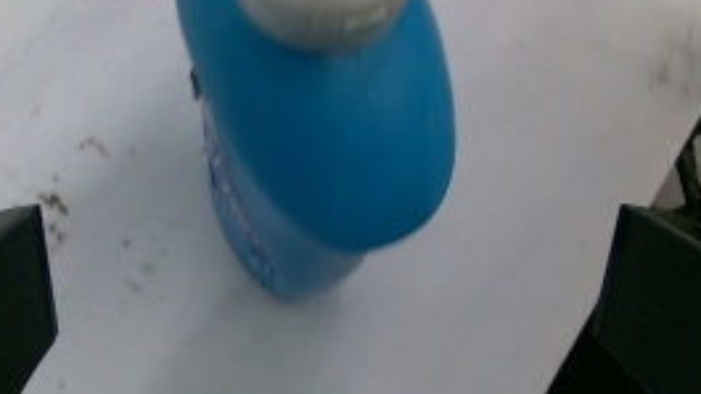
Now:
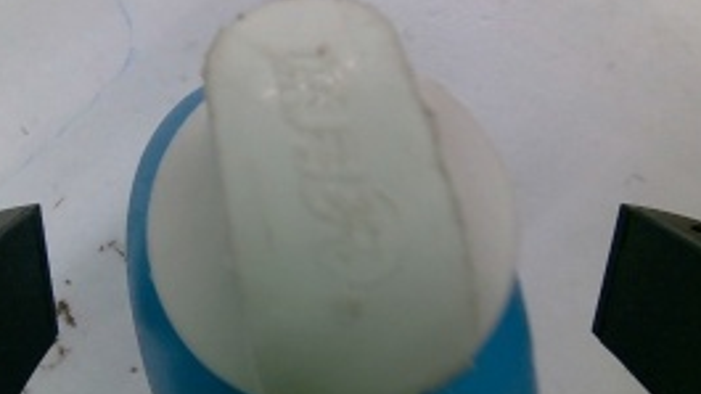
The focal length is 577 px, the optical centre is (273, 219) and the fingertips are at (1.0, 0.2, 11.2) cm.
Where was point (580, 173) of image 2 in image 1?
[472, 44]
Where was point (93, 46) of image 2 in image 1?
out of view
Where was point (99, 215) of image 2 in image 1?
[74, 117]
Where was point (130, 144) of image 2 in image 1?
[94, 53]
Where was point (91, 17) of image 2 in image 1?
out of view
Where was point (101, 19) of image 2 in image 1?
out of view
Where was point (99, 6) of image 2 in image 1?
out of view
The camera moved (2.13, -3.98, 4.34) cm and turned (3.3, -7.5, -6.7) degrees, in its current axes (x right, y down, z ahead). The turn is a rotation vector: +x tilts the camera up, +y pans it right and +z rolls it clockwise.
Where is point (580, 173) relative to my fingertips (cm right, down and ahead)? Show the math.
Same point in image 1: (472, 44)
Lens distortion: small
Without the rotation = (472, 44) rotated by (-3.3, 7.5, 6.7) degrees = (576, 100)
Shift in y = 100 − 173 = -73 px
Pixels from centre = 100 − 219 = -119 px
Depth = (focal length × move down − pixels from centre × move ahead) ÷ shift = (577 × (-3.98) − (-119) × 4.34) ÷ (-73) = (-2296.46 − (-516.46)) ÷ (-73) = -1780 ÷ (-73) = 24.4 cm
Right of the camera = (x − centre x) × depth ÷ focal length = (580 − 273) × 24.4 ÷ 577 = 13.0 cm
Down from the camera = (y − centre y) × depth ÷ focal length = (173 − 219) × 24.4 ÷ 577 = -1.9 cm
From the fingertips = (right, down, depth) − fingertips = (13.0, -1.9, 24.4) − (1.0, 0.2, 11.2) = (12.0, -2.1, 13.2) cm
Between the fingers? no
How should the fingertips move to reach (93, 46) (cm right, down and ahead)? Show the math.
Same point in image 1: out of view, so can't triangulate
Estimated depth ≈ 27.0 cm
Right of the camera = (x − centre x) × depth ÷ focal length = (93 − 273) × 27.0 ÷ 577 = -8.4 cm
Down from the camera = (y − centre y) × depth ÷ focal length = (46 − 219) × 27.0 ÷ 577 = -8.1 cm
From the fingertips = (right, down, depth) − fingertips = (-8.4, -8.1, 27.0) − (1.0, 0.2, 11.2) = (-9.4, -8.3, 15.8) cm
Between the fingers? no
